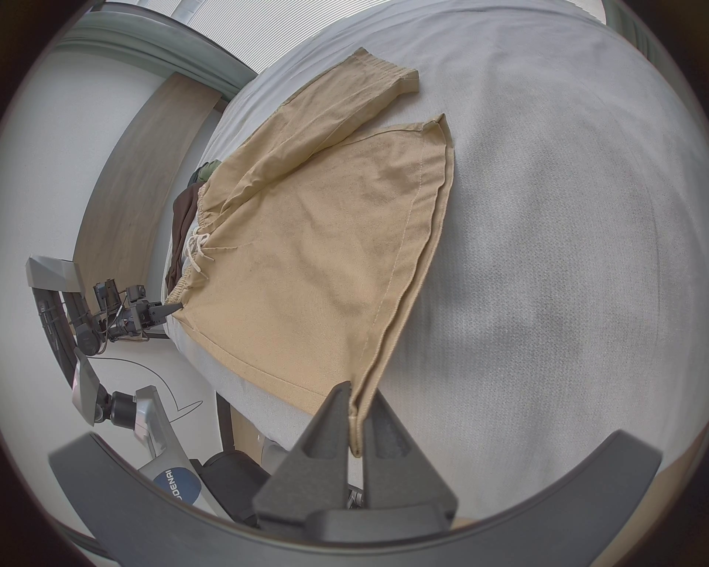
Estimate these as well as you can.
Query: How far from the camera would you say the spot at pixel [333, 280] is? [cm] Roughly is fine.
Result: 16
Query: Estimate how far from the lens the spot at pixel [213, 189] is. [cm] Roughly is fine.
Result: 31
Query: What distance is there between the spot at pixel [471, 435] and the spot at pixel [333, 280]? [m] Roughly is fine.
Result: 0.16
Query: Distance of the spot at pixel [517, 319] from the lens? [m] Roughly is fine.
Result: 0.10
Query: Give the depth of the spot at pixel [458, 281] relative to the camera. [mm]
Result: 119
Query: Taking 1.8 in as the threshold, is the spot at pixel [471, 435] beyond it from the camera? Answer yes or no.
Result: yes
